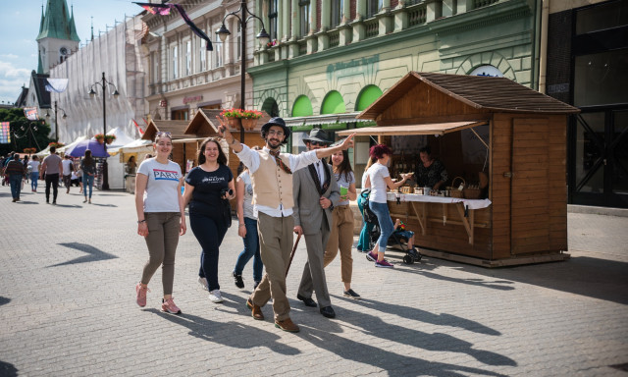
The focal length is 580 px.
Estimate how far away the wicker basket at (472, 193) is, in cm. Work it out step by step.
Edges: (462, 193), (480, 193)
Actual span ≈ 27.3 cm
Span in the image = 480 - 462 = 18 px
Depth = focal length · actual span / span in the image = 580 · 27.3 / 18 = 879.7 cm
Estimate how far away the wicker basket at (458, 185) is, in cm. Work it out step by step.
Edges: (457, 176), (457, 198)
Actual span ≈ 34.4 cm
Span in the image = 198 - 176 = 22 px
Depth = focal length · actual span / span in the image = 580 · 34.4 / 22 = 906.9 cm
